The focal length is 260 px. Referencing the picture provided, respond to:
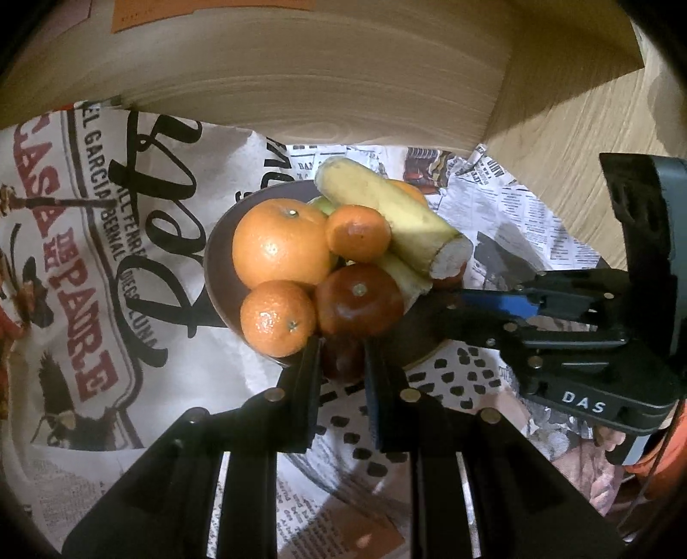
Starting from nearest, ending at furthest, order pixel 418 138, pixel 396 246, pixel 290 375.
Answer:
pixel 290 375 < pixel 396 246 < pixel 418 138

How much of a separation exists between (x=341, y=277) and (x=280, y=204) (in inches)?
2.28

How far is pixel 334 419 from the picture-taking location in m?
0.130

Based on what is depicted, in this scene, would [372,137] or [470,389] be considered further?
[372,137]

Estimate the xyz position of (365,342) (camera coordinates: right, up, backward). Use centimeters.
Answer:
(1.0, -2.9, -11.4)

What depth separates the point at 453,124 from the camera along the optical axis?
328 mm

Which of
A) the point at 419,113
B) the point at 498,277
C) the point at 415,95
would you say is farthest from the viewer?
the point at 419,113

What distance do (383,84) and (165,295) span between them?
12.36 inches

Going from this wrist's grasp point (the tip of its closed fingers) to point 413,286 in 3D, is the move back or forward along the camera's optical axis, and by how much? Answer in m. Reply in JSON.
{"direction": "forward", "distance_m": 0.022}

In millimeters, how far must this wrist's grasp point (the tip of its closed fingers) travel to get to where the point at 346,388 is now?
33

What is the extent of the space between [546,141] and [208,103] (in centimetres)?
43.1

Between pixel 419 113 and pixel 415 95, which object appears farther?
pixel 419 113

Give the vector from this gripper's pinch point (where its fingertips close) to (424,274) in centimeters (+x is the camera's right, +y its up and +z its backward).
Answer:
(4.6, 3.7, -1.4)

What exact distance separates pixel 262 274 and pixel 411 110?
0.985ft

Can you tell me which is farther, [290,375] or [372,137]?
[372,137]

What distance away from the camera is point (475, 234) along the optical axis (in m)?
0.267

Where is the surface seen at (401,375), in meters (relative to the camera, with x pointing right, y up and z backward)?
(0.021, -0.036, -0.090)

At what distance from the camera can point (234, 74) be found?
186 millimetres

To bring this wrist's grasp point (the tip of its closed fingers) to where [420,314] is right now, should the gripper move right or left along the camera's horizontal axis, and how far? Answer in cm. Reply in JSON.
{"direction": "right", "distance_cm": 5.2}

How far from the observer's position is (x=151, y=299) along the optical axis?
0.489ft

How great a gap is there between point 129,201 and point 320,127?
220mm

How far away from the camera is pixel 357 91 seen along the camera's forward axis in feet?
0.823

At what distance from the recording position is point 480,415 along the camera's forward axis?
0.065 meters

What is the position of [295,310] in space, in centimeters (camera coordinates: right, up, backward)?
(-2.2, -1.5, -11.7)

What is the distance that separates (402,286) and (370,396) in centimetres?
8.1

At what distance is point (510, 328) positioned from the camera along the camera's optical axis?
107 millimetres

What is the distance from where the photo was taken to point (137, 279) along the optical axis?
0.157 m
